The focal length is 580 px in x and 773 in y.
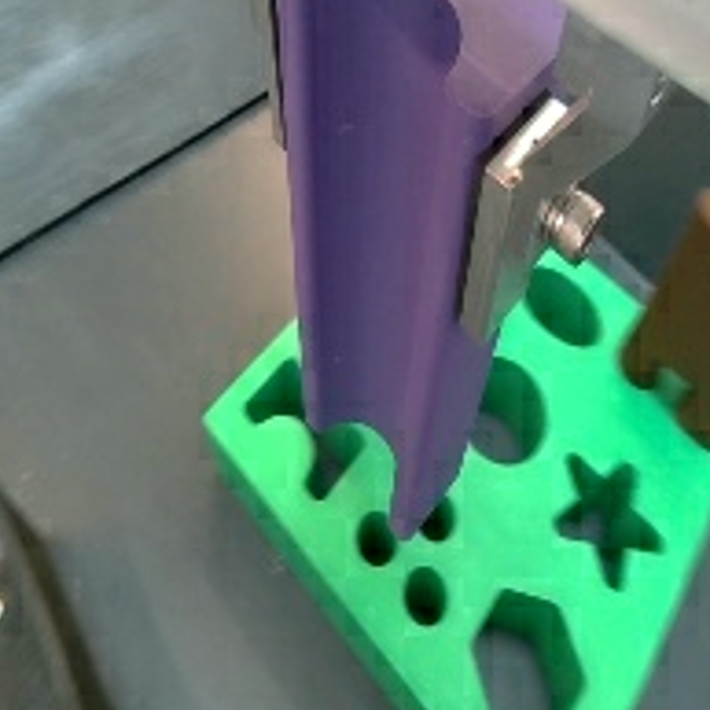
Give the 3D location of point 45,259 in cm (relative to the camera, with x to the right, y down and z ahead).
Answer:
(-22.9, -5.3, 42.4)

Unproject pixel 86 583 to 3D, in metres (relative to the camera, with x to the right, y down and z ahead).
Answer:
(-0.151, 0.096, 0.330)

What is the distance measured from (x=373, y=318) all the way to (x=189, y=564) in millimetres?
207

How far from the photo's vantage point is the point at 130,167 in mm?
452

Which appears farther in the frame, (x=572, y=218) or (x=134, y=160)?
(x=134, y=160)

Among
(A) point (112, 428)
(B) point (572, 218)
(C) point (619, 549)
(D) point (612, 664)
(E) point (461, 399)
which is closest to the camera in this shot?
(B) point (572, 218)

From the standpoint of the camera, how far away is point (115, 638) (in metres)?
0.318

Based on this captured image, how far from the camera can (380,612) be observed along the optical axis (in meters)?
0.279

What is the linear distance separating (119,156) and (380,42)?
37.5 cm

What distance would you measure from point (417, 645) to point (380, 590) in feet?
0.084

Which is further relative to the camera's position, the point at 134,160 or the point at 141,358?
the point at 134,160

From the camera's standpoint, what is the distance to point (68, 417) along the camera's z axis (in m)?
0.372

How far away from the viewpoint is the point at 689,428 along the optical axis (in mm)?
321

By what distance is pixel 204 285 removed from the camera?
0.419m

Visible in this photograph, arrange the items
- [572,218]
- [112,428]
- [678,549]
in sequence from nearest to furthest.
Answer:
[572,218], [678,549], [112,428]

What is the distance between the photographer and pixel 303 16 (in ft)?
0.416

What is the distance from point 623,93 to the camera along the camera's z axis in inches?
3.62

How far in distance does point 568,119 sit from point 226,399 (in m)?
0.254

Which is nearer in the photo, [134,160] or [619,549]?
[619,549]

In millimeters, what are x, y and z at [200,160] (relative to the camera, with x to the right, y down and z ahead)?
(-128, -122, 471)

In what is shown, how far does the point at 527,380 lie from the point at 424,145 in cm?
22.7

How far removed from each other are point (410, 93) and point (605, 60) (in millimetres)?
51

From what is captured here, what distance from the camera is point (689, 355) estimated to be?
0.300 meters
